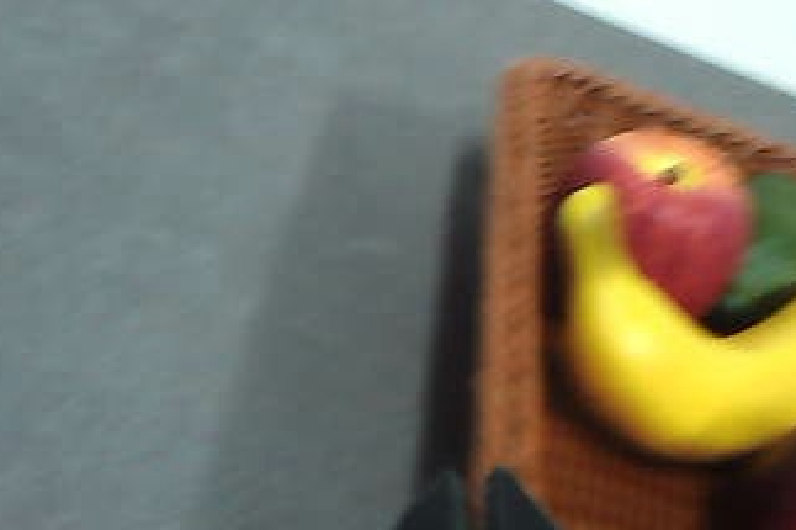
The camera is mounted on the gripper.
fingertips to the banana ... 21.6cm.
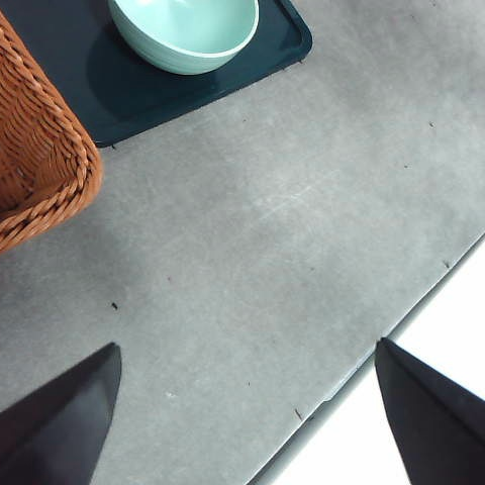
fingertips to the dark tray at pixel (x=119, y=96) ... 29.8cm.
